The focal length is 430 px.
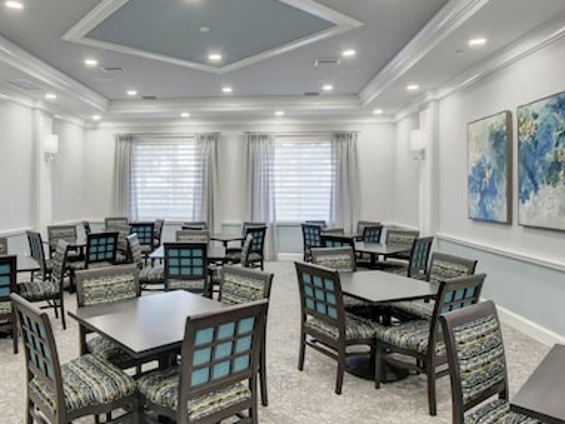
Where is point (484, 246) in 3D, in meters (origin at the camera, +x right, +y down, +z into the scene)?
(2.36, 0.40, 5.65)

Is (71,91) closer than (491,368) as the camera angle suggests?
No

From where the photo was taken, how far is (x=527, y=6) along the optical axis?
12.5ft

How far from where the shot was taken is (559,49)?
4.34 m

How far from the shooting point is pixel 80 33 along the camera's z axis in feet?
14.1

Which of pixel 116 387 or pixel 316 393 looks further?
pixel 316 393

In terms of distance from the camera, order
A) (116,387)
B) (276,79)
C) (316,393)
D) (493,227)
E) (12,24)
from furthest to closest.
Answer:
(276,79) → (493,227) → (12,24) → (316,393) → (116,387)

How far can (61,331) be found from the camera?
14.1 ft

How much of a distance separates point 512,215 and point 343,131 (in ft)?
14.9

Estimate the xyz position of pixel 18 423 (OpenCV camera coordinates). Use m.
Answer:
(-1.71, 1.38, 2.58)

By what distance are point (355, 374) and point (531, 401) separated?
200cm

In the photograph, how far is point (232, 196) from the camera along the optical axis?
9124 mm

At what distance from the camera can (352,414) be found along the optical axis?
307cm

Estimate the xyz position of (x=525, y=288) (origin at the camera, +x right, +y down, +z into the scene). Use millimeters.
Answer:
(2449, 774, 4943)

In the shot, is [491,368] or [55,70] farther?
[55,70]

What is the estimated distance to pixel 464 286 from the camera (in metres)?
3.16

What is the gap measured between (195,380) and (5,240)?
13.1ft

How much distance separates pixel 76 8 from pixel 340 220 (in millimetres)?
6584

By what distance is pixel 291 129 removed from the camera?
9.10 m

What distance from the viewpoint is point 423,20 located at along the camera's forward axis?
15.1 ft

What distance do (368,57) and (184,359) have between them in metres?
4.95

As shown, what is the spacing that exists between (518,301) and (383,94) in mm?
3525

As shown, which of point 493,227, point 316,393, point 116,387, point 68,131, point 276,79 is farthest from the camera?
point 68,131
